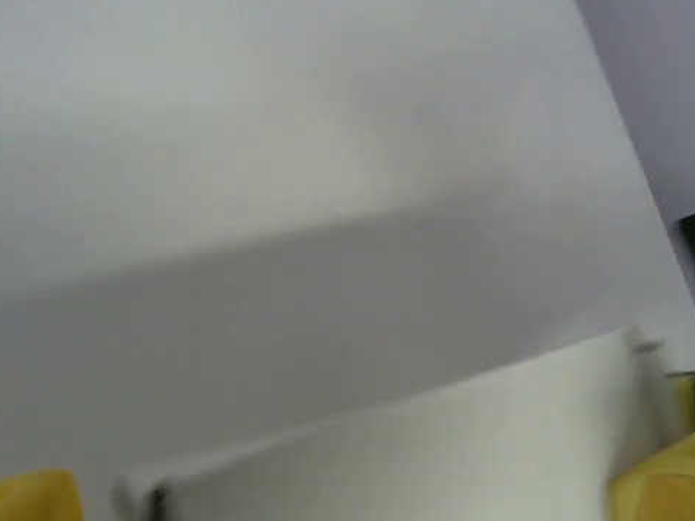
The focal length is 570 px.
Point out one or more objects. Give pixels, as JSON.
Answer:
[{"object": "paper box", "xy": [397, 434]}]

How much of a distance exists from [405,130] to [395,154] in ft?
0.07

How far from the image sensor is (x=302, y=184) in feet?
0.80

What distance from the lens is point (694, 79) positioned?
0.60 meters

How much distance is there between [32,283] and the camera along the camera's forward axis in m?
0.16

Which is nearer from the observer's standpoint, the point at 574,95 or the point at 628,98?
the point at 574,95

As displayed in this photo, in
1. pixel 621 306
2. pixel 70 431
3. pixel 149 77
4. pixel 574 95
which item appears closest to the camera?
pixel 70 431

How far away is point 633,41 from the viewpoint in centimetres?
62.9

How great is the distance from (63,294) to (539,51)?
44.1 centimetres

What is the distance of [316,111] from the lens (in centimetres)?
26.4

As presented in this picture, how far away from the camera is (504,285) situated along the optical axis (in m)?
0.33

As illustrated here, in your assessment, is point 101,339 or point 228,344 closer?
point 101,339

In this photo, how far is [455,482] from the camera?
0.14 m

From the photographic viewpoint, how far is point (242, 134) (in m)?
0.23

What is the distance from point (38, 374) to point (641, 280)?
47.7 cm

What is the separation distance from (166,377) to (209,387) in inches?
0.59

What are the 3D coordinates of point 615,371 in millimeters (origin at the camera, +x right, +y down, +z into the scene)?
(87, 36, 183)

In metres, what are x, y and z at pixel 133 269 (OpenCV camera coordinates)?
(-0.067, 0.003, 0.180)
